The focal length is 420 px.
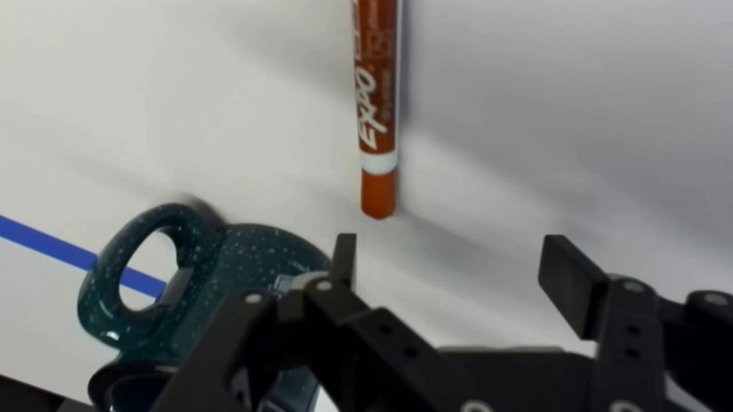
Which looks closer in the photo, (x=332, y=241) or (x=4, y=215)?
(x=332, y=241)

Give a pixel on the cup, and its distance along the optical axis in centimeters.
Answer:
[257, 257], 20.7 centimeters

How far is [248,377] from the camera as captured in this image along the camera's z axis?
96 mm

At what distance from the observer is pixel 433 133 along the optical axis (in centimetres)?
18.1

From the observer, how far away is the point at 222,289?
0.618 ft

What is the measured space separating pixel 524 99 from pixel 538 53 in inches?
0.70

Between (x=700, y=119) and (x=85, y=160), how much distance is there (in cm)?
28.4

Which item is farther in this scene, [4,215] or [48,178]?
[4,215]

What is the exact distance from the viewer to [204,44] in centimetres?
17.4

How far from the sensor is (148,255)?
0.869 ft

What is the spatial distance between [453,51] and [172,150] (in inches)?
5.65

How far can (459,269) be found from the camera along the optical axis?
0.747ft

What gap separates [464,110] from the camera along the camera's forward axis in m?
0.172

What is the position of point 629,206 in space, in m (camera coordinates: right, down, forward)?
(0.115, 0.000, 0.187)

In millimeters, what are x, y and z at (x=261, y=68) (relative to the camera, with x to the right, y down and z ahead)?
(-45, -59, 176)

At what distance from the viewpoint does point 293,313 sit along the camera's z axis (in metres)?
0.115

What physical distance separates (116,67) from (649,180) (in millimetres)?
237

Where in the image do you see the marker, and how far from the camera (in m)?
[377, 97], 0.158 m

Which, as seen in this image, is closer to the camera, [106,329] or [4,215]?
[106,329]
